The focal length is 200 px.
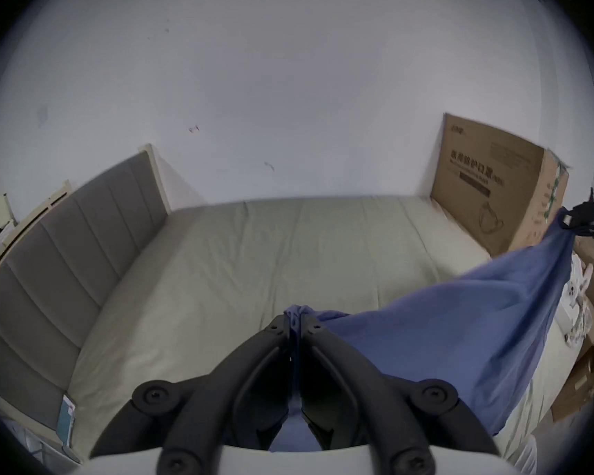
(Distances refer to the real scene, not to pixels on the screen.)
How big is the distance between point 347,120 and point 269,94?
0.357 metres

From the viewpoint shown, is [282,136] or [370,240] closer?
[370,240]

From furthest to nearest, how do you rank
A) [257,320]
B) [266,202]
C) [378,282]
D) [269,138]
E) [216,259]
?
[266,202], [269,138], [216,259], [378,282], [257,320]

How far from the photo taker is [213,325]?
1.336 feet

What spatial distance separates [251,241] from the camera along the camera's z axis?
2.178 feet

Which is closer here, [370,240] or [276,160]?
[370,240]

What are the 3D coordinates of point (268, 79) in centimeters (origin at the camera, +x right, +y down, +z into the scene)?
(-11.5, -64.7, 63.1)

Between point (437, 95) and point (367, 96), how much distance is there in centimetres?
40.8

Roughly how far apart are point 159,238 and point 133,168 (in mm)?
334

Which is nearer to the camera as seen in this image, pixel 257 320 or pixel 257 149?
pixel 257 320

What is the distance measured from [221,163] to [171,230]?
386 millimetres

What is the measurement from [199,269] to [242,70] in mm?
790

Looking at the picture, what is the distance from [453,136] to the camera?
0.698 m

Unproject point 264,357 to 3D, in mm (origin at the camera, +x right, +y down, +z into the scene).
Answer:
(-13, 49, 70)

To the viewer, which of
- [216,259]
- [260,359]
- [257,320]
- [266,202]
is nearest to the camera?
[260,359]

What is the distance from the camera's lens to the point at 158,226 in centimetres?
79.1

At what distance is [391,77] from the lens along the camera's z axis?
0.623 m

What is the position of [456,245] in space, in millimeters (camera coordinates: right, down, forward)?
(628, 34, 607)

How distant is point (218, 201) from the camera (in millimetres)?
936

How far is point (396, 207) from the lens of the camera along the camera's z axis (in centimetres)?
84.8

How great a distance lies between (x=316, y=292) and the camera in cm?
48.6

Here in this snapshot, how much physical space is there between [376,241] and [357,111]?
0.579 m

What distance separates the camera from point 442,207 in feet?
2.873
